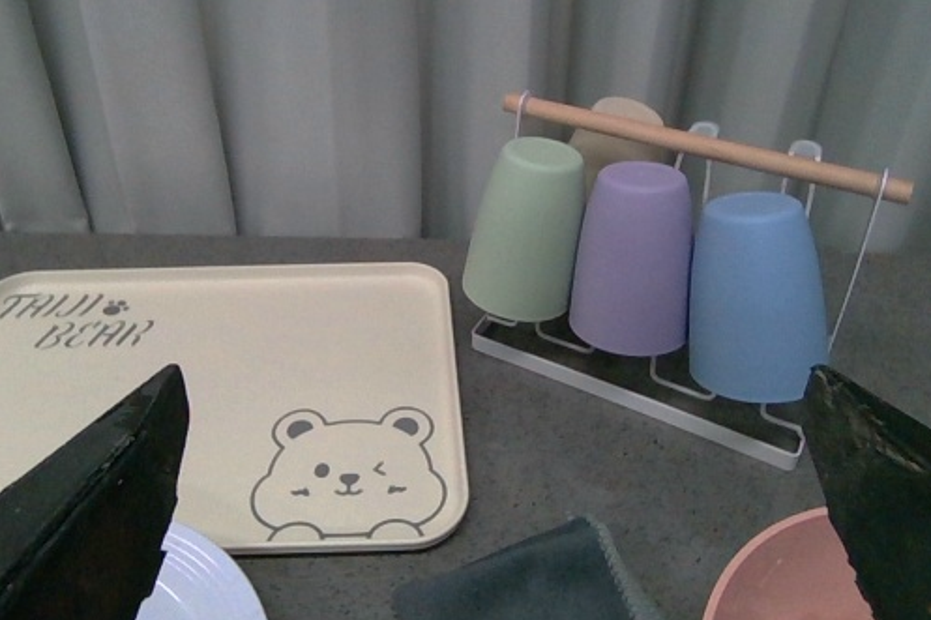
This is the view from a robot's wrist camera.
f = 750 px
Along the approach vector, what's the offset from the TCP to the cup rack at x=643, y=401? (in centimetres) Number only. 29.8
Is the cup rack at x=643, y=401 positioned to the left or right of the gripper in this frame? right
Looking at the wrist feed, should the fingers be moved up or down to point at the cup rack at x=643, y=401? down
